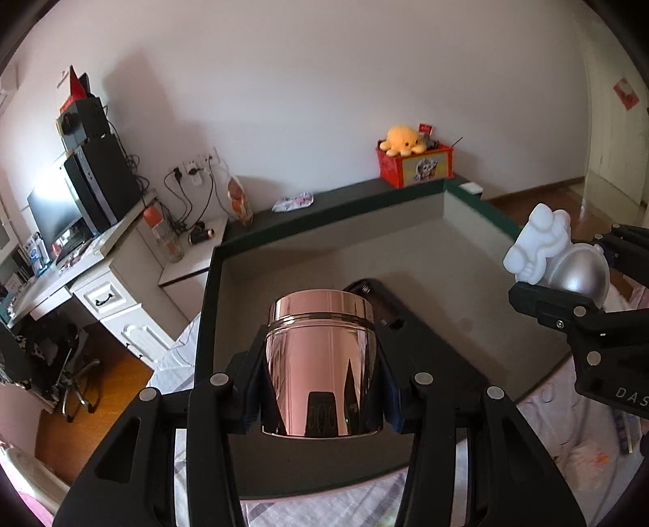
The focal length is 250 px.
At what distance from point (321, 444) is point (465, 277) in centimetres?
18.9

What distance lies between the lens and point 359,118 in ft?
3.265

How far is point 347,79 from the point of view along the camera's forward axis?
2.877 feet

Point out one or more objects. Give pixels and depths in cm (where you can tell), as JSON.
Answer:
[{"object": "mirror-bright rose-gold jar", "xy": [321, 357]}, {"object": "dark-green-rimmed grey tray", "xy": [284, 260], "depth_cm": 27.0}]

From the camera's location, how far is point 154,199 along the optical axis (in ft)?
3.209

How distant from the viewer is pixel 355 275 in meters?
0.246

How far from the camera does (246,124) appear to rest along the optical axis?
925 millimetres

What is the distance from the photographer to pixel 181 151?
922 mm

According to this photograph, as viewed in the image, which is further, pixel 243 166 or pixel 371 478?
pixel 243 166

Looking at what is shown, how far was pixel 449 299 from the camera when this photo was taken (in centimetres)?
19.5

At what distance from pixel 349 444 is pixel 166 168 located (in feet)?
4.059

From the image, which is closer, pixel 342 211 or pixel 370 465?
pixel 370 465

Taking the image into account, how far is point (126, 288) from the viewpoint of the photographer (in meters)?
0.677

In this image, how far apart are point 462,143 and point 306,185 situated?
0.938m

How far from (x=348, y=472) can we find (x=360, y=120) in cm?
121.3

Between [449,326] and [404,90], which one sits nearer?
[449,326]

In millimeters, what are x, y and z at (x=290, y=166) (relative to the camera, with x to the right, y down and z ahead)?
(-130, -464, 1083)

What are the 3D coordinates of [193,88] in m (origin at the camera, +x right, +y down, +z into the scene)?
(-0.538, -0.766, 0.766)
